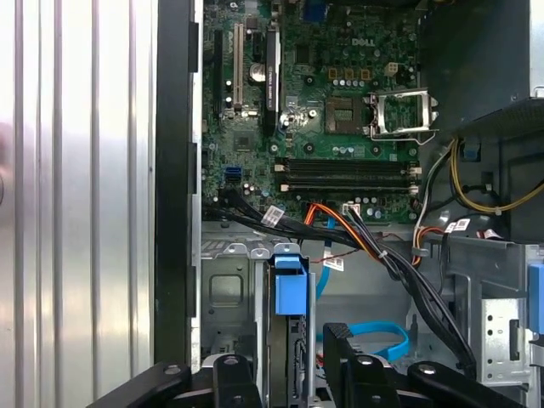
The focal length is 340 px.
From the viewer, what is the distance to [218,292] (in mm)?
372

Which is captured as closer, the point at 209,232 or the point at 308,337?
the point at 308,337

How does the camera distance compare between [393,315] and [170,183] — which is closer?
[170,183]

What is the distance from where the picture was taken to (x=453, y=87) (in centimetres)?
32.7

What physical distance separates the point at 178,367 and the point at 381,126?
332 mm

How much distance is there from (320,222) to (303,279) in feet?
0.41

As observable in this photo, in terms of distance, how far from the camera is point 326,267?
1.043 ft

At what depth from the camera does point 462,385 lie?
3.93 inches

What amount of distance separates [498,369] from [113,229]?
369 mm

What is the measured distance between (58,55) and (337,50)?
1.014 feet

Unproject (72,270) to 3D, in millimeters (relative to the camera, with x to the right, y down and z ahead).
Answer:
(-216, 69, 365)

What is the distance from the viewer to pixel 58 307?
1.192 ft

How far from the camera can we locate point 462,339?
266 millimetres

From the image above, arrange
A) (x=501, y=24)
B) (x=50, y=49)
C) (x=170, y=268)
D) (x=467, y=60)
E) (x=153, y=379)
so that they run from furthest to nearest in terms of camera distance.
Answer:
(x=50, y=49) > (x=467, y=60) > (x=501, y=24) > (x=170, y=268) > (x=153, y=379)

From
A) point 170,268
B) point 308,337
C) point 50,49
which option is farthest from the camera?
point 50,49

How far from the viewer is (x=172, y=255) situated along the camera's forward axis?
0.20 meters

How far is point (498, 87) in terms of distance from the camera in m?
0.27

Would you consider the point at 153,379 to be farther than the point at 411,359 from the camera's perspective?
No

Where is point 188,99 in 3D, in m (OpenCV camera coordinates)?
(-0.050, -0.066, 0.204)

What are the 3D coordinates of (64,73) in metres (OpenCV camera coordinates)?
(-0.227, -0.148, 0.368)

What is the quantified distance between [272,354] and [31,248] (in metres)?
0.30

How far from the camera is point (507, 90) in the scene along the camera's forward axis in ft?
0.85

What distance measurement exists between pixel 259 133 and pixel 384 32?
18.3cm
